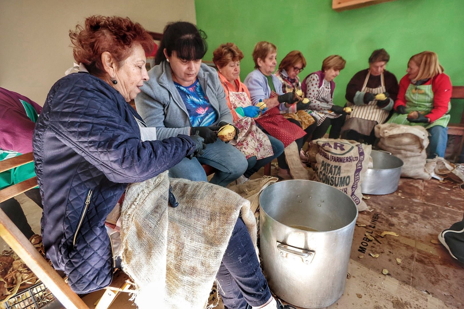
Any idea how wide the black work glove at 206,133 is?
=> Around 0.09 metres
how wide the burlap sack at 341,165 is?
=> Around 0.54 metres
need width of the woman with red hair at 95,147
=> Around 0.51 metres
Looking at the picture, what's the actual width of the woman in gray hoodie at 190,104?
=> Around 0.45 metres
